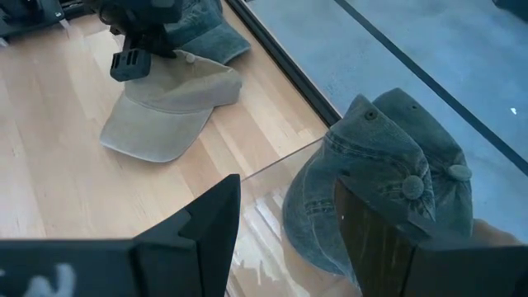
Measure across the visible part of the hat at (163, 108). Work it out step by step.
Actual span ≈ 20.4 cm
Edge pixels: (119, 151), (213, 61)
Span in the image = √((213 - 119)² + (151 - 61)²) = 130 px
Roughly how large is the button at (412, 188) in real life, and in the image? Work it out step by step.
Actual span ≈ 1.7 cm
Edge pixels: (412, 175), (412, 199)
Span in the image = 199 - 175 = 24 px
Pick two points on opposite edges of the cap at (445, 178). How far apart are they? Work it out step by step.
Actual span ≈ 14.1 cm
Edge pixels: (396, 88), (472, 228)
Span in the image = √((472 - 396)² + (228 - 88)²) = 159 px
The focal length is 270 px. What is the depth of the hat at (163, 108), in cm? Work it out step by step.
Distance = focal length × actual span / span in the image = 270 × 20.4 / 130 = 42.4 cm
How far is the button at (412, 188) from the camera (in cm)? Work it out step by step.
Distance = focal length × actual span / span in the image = 270 × 1.7 / 24 = 19.1 cm
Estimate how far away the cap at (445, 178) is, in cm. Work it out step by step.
Distance = focal length × actual span / span in the image = 270 × 14.1 / 159 = 23.9 cm
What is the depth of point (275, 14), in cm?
184.8
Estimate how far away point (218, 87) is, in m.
0.420
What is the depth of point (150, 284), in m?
0.037
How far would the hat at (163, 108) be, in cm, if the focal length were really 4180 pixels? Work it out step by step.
Distance = focal length × actual span / span in the image = 4180 × 20.4 / 130 = 655.9 cm
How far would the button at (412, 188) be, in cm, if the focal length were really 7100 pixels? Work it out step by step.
Distance = focal length × actual span / span in the image = 7100 × 1.7 / 24 = 502.9 cm
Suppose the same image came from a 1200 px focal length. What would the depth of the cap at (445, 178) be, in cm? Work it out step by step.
Distance = focal length × actual span / span in the image = 1200 × 14.1 / 159 = 106.4 cm
